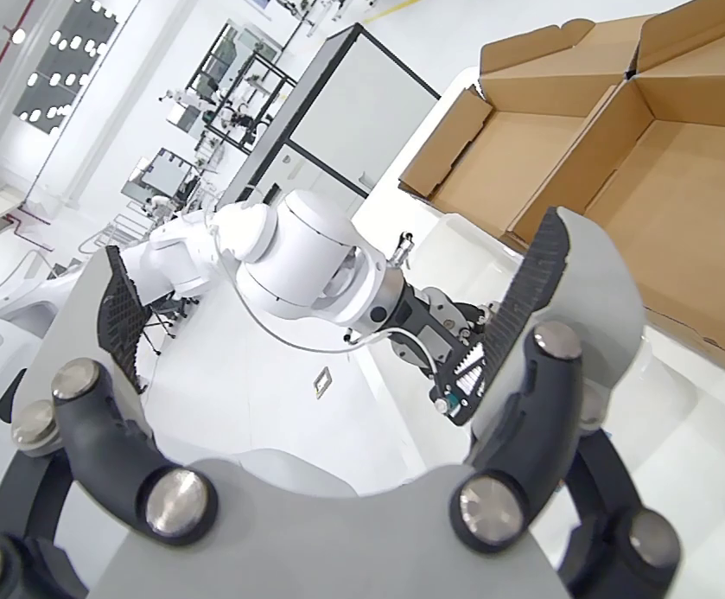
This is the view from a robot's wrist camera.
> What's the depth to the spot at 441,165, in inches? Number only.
28.8
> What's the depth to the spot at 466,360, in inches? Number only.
13.1
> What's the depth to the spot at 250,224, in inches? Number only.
13.6
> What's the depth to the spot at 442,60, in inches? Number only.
114.5
